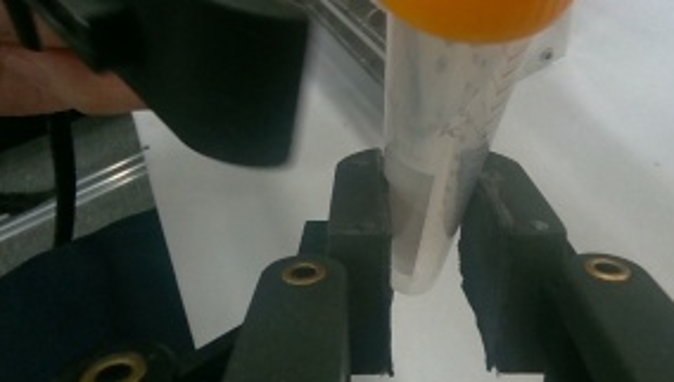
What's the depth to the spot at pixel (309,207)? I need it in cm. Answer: 24.8 centimetres
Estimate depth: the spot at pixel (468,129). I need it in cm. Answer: 7.1 centimetres
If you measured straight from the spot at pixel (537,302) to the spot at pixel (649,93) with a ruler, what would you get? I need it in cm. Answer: 21.5 centimetres
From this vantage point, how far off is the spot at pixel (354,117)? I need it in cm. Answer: 27.9 centimetres
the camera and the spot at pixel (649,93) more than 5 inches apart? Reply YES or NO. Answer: YES
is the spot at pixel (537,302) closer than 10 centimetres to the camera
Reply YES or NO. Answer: YES
